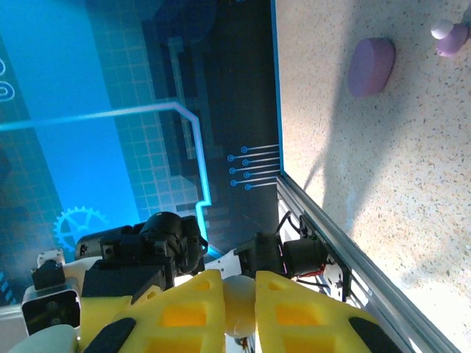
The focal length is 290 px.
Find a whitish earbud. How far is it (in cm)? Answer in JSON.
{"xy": [239, 305], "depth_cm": 8.3}
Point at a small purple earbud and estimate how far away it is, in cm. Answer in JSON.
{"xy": [449, 37], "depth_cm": 19.6}
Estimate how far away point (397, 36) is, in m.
0.263
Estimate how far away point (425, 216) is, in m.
0.261
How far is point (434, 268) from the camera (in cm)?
25.8
